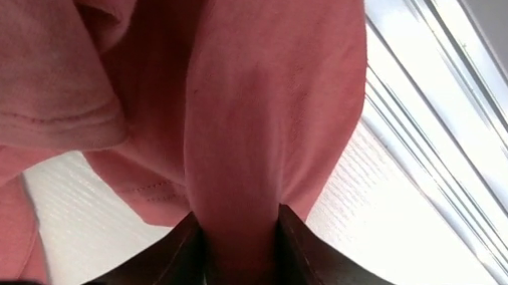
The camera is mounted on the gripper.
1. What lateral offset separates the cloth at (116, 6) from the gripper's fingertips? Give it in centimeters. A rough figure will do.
Probably 3 centimeters left.
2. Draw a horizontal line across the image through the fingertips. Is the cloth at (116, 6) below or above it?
The cloth at (116, 6) appears above the fingertips in the image.
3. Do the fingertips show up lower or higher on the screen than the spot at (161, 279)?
The fingertips are higher in the picture.
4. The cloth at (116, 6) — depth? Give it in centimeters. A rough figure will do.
I'd estimate 9 centimeters.
